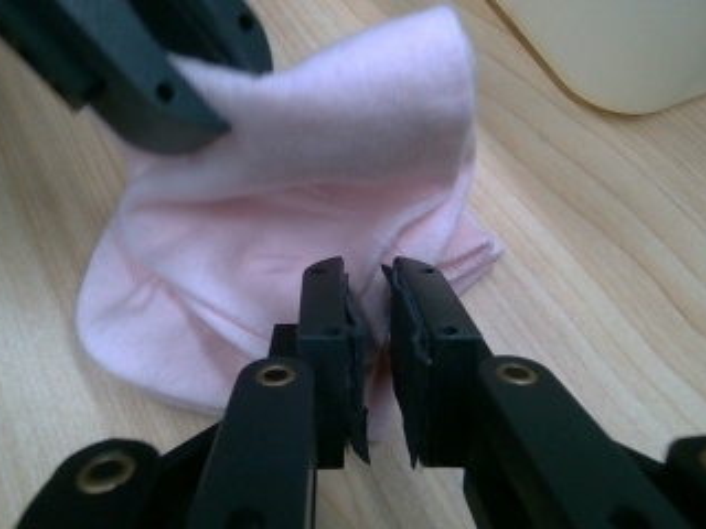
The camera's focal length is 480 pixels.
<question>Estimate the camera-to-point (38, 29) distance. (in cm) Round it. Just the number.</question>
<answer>7</answer>
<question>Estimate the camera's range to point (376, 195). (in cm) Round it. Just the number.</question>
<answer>10</answer>
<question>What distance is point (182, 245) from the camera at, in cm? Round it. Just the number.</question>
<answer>10</answer>
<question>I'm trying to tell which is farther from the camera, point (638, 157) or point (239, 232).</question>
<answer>point (638, 157)</answer>
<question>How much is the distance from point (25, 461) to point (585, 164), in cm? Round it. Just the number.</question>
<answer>17</answer>
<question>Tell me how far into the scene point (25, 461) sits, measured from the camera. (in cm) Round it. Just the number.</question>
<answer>10</answer>
